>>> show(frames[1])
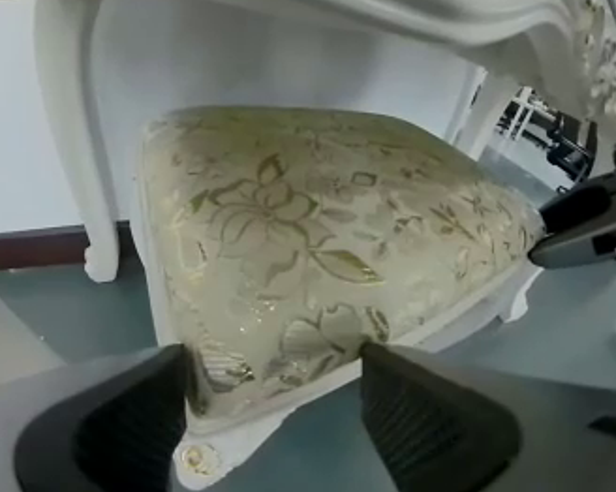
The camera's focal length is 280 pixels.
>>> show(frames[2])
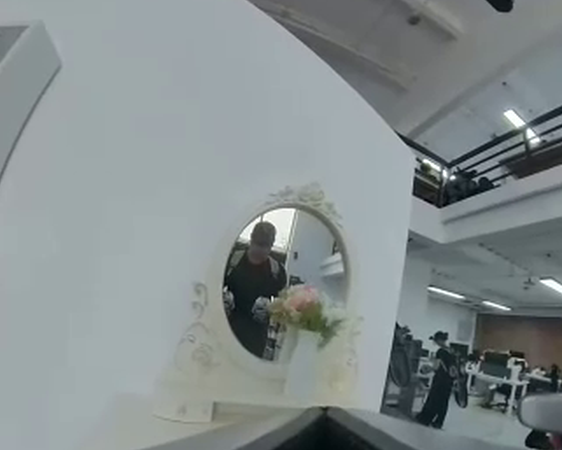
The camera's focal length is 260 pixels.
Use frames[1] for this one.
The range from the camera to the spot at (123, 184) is 18.8 inches.
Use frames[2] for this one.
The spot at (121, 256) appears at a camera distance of 32.4 inches.
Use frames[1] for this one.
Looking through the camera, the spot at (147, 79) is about 14.3 inches away.
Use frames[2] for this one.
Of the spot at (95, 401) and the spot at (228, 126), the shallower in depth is the spot at (95, 401).
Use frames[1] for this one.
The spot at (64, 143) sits 11.4 inches from the camera.
